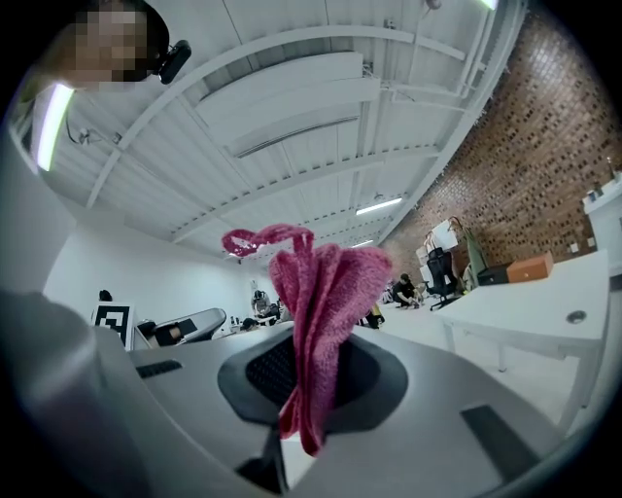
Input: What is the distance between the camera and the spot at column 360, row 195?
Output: 3.35 metres.
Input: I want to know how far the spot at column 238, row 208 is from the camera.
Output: 2.33 metres.
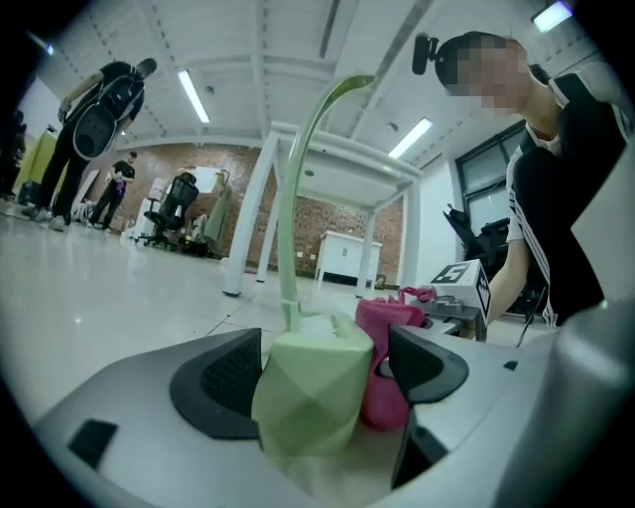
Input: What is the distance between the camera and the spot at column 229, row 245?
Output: 2.45 metres.
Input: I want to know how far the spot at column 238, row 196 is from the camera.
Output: 2.54 metres.
